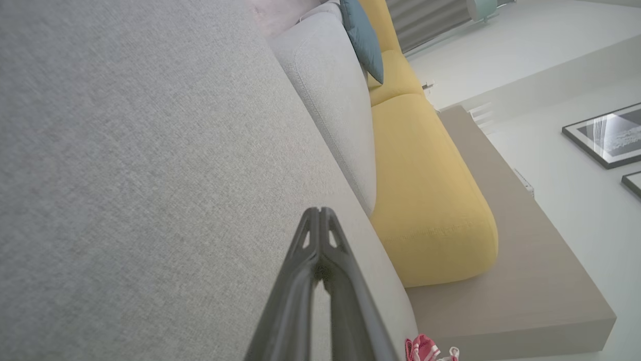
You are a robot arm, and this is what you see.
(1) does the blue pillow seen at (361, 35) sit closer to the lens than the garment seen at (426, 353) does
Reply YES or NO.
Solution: NO
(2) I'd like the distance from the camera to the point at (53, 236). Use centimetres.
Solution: 10.3 cm
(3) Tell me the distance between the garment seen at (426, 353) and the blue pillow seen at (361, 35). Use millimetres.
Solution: 1597 mm
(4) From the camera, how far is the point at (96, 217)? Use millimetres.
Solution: 119 mm
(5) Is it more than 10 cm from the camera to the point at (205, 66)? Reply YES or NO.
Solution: YES
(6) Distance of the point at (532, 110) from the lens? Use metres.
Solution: 1.766 m
